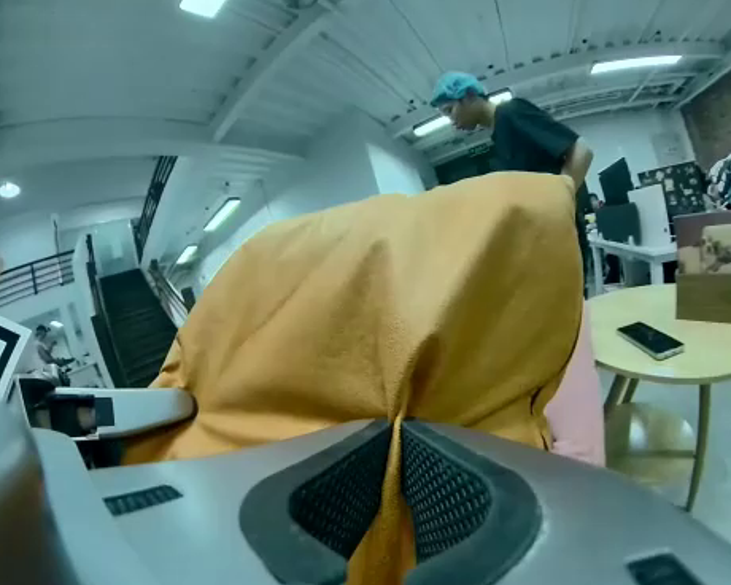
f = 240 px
> Quick one: depth of the point at (596,258)? Give it in m.
about 1.62 m
> Pick the farther one: the point at (183,224) or the point at (377,142).
the point at (183,224)
> Can you tell how far the point at (294,89) is from the camera? Give it in m.
about 1.87 m
> Find the depth of the point at (407,153). Give it in m.
about 3.31 m
